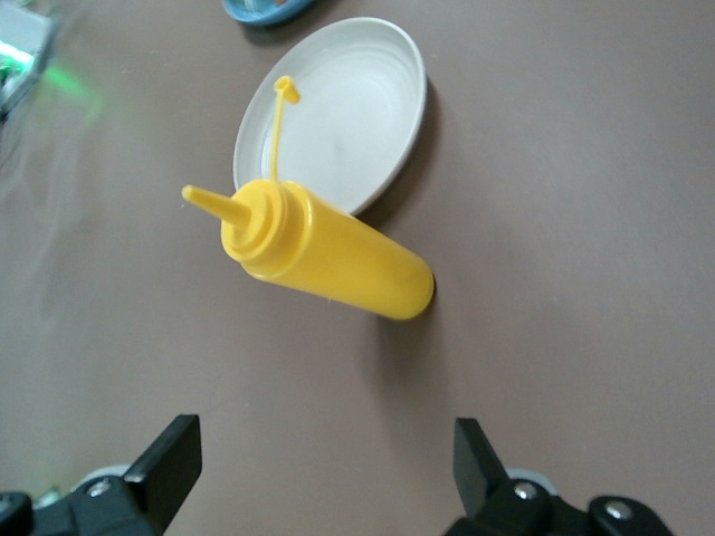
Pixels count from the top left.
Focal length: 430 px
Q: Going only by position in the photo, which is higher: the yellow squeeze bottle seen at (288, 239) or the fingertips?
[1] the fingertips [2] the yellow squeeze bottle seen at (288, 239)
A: [2] the yellow squeeze bottle seen at (288, 239)
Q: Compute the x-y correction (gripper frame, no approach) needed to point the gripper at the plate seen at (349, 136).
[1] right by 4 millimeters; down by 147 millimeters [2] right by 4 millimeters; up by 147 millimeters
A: [2] right by 4 millimeters; up by 147 millimeters
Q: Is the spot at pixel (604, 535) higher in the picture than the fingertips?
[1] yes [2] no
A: [2] no
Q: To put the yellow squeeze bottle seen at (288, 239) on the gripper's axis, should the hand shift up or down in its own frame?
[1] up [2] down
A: [1] up
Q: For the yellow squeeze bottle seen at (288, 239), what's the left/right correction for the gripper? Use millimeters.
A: left by 19 millimeters
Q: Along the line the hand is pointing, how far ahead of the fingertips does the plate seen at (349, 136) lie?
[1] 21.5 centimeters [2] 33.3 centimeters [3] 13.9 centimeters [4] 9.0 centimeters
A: [1] 21.5 centimeters
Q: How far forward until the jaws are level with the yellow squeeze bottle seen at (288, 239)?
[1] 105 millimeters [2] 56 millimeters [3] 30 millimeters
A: [3] 30 millimeters
